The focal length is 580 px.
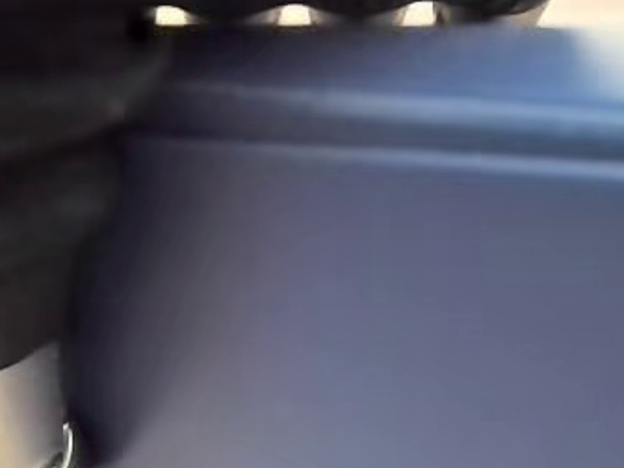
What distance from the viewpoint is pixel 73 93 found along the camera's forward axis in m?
0.062

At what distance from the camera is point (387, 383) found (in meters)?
0.088

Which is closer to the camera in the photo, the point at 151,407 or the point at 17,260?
the point at 17,260

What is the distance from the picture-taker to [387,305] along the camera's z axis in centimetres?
8.5

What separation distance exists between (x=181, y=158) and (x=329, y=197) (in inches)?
0.86

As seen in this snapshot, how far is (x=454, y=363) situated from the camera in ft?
0.282

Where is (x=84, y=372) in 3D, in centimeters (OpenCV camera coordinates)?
(-3.9, 2.4, 9.4)

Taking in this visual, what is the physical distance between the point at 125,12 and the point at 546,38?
0.056 meters

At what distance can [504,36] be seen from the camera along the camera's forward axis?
0.088m

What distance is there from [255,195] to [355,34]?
26mm

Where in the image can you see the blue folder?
(429,387)

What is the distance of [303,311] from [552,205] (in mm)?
35

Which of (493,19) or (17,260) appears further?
(493,19)

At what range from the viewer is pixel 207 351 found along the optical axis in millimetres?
91

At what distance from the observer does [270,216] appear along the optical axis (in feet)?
0.276

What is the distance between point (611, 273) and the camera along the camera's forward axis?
3.19 inches

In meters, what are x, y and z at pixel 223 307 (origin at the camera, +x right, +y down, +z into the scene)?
(-0.014, 0.011, 0.088)
